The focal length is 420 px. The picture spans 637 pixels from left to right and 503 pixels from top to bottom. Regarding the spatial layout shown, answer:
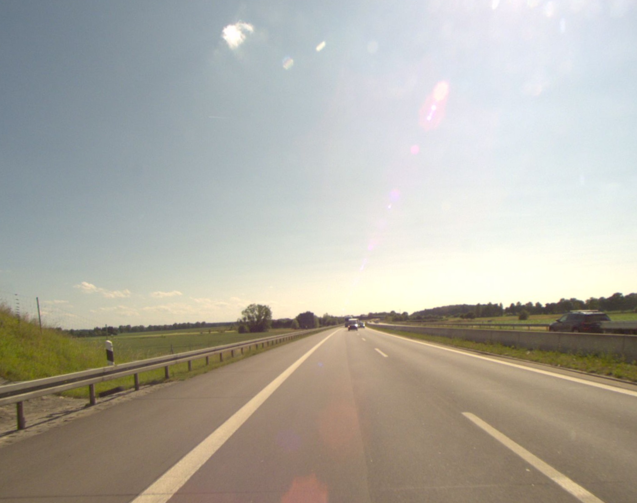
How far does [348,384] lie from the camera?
10.6m

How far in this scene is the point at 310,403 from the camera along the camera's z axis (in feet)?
27.2

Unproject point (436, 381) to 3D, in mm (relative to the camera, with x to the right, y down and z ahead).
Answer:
(3193, 3470, 10630)

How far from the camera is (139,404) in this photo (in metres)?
8.93

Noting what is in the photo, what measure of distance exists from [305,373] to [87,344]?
11.2 metres

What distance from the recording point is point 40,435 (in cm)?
683

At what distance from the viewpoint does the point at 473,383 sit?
395 inches

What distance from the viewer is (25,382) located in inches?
487

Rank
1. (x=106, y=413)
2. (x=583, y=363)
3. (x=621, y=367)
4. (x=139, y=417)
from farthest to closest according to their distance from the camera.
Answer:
(x=583, y=363) > (x=621, y=367) > (x=106, y=413) > (x=139, y=417)

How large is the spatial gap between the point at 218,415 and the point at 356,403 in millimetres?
2743

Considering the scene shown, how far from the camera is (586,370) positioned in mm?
10925

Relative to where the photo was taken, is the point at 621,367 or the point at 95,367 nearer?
the point at 621,367

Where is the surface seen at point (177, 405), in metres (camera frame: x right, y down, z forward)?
(-2.99, 3.29, 8.59)

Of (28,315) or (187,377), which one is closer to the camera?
(187,377)

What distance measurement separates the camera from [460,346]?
2274 cm

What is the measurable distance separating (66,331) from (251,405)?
1629 cm

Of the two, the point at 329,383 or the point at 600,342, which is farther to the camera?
the point at 600,342

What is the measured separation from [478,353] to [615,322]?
7.57m

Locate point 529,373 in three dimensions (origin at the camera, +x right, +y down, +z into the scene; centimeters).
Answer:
(618, 353, 1140)

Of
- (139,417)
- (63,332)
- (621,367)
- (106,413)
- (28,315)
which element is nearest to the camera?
(139,417)

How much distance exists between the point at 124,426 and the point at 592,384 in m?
10.4

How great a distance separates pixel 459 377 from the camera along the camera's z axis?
1134 cm

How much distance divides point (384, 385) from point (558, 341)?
8379 millimetres
